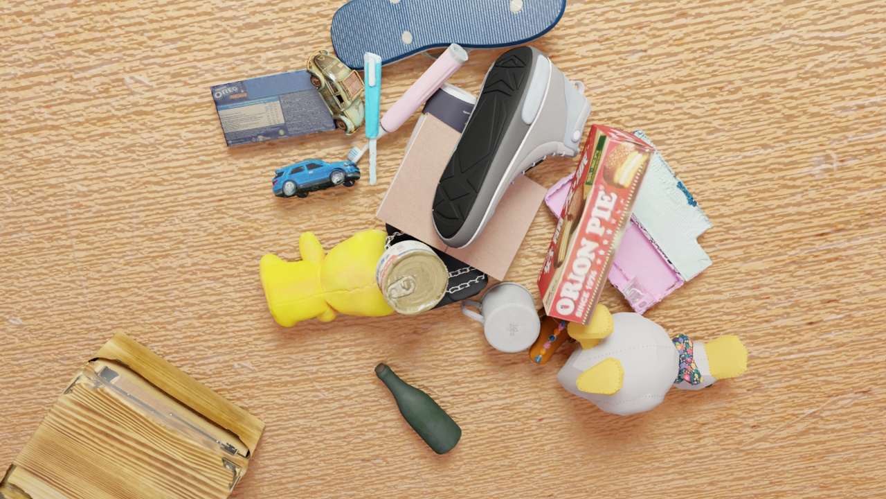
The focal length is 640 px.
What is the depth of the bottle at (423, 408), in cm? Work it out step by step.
Opposite edges: (375, 367), (454, 446)
Actual span across the view ~ 17.4 cm
Span in pixels = sqrt((454 - 375)**2 + (446 - 367)**2) = 112 px
Depth = focal length * actual span / span in pixels = 640 * 17.4 / 112 = 99.4 cm
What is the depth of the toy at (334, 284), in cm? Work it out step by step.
Opposite edges: (260, 278), (375, 278)
Actual span across the view ~ 16.2 cm
Span in pixels = 375 - 260 = 115 px
Depth = focal length * actual span / span in pixels = 640 * 16.2 / 115 = 90.2 cm
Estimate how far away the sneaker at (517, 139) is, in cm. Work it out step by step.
Opposite edges: (545, 55), (460, 249)
Actual span across the view ~ 26.3 cm
Span in pixels = sqrt((545 - 460)**2 + (249 - 55)**2) = 212 px
Depth = focal length * actual span / span in pixels = 640 * 26.3 / 212 = 79.4 cm
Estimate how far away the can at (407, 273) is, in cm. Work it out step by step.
Opposite edges: (411, 239), (411, 314)
Actual span across the view ~ 9.4 cm
Span in pixels = 314 - 239 = 75 px
Depth = focal length * actual span / span in pixels = 640 * 9.4 / 75 = 80.2 cm
